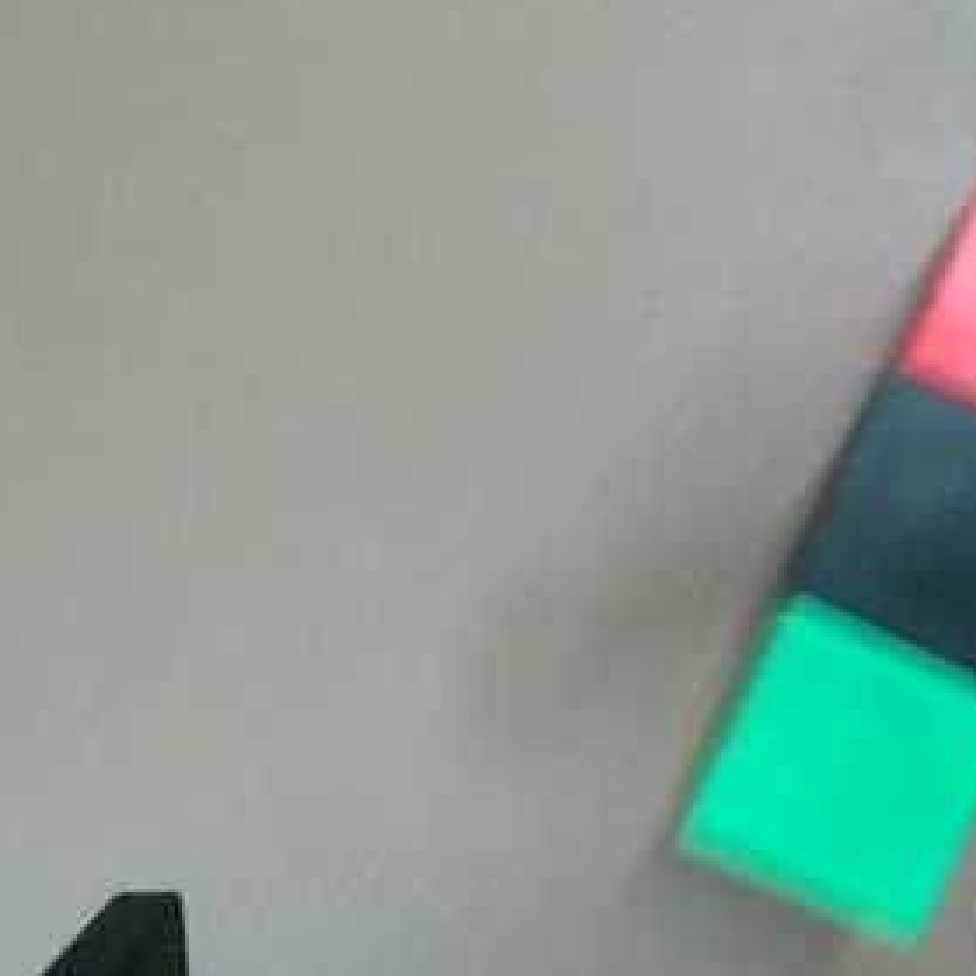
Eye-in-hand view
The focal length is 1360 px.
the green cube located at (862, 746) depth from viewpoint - 0.19 m
